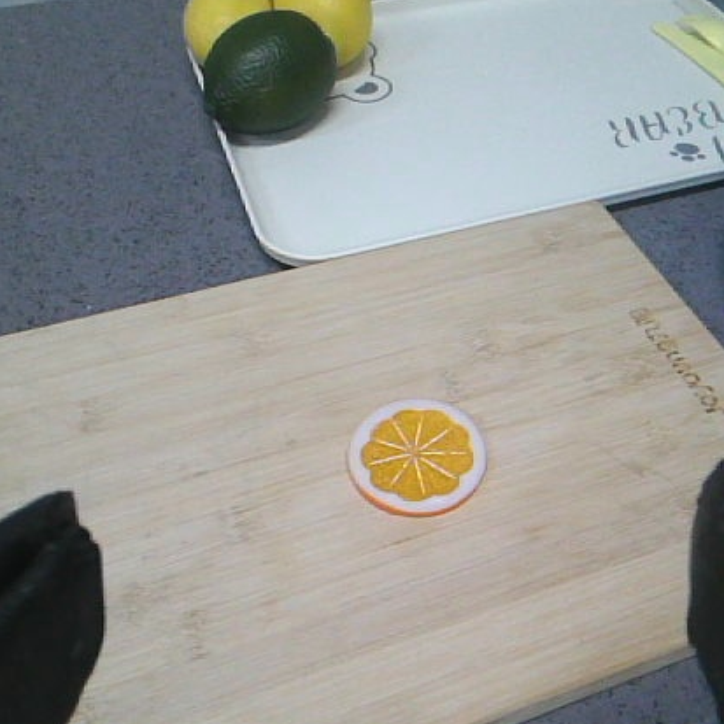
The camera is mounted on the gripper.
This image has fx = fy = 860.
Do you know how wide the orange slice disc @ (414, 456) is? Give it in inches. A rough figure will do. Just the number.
2

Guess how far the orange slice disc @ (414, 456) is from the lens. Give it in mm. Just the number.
351

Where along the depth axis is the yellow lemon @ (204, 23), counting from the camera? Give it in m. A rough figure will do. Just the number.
0.54

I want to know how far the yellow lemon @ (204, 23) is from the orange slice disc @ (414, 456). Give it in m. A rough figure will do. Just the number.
0.34

